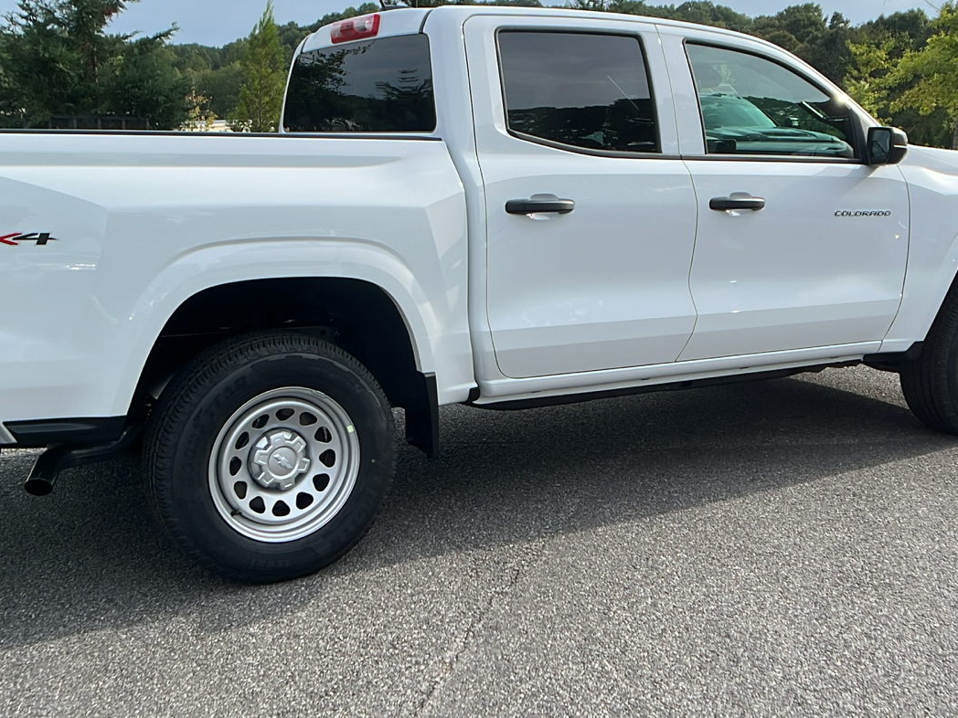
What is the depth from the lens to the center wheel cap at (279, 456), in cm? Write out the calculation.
Edge pixels: (247, 460), (310, 460)
Real span across the view ≈ 20.9 cm
Span in pixels = 310 - 247 = 63 px
Focal length ≈ 960 px
Distance from the camera = focal length * real span / span in pixels = 960 * 20.9 / 63 = 318.5 cm
